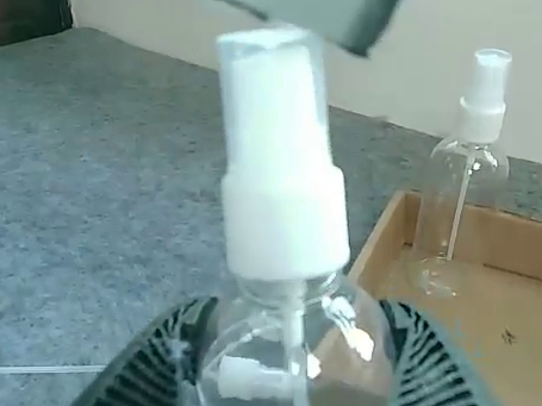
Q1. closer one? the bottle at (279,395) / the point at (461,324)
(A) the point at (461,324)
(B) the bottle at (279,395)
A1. B

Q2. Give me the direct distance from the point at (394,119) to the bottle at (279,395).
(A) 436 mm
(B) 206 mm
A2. A

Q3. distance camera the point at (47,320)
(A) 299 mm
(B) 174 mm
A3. A

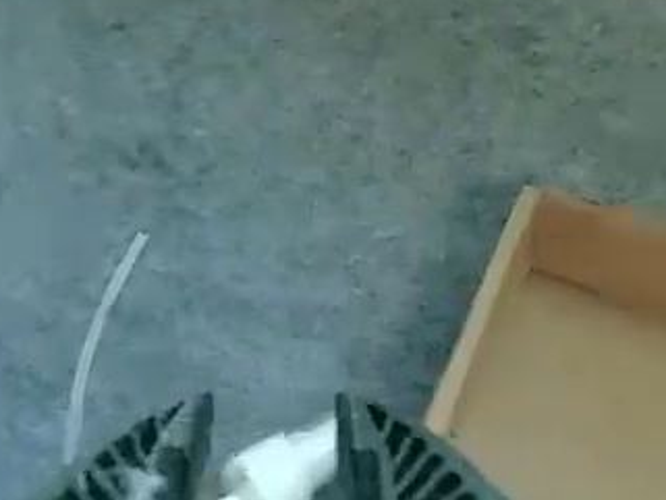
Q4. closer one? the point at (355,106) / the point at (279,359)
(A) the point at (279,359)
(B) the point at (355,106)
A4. A

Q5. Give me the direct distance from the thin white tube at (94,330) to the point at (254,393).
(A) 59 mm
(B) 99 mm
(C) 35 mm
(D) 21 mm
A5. A

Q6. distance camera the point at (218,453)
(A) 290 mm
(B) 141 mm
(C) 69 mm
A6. A

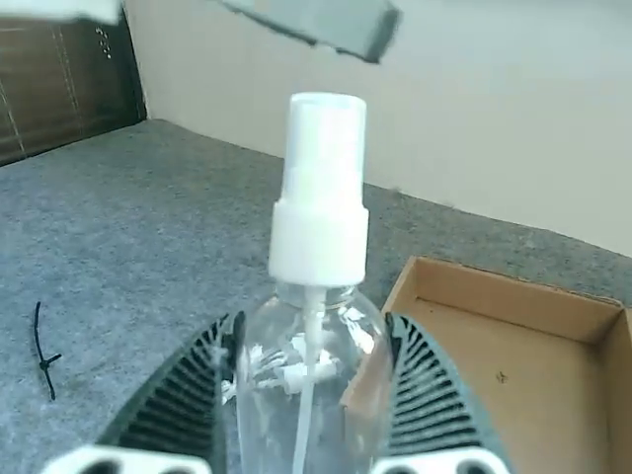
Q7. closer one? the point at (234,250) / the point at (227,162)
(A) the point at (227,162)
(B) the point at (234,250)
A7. B

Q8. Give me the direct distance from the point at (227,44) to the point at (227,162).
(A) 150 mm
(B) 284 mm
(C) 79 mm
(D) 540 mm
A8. A

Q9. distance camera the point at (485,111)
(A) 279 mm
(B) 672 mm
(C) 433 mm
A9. C

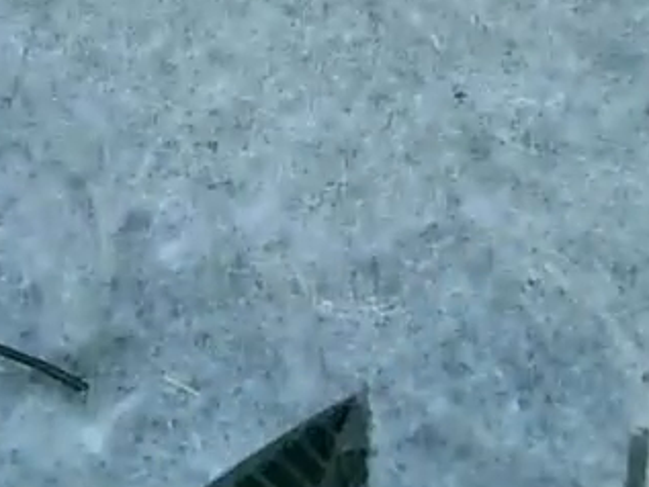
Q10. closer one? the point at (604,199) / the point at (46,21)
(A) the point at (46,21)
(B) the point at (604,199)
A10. B

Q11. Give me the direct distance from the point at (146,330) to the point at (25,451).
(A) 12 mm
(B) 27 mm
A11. B

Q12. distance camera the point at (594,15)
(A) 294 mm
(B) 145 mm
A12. B

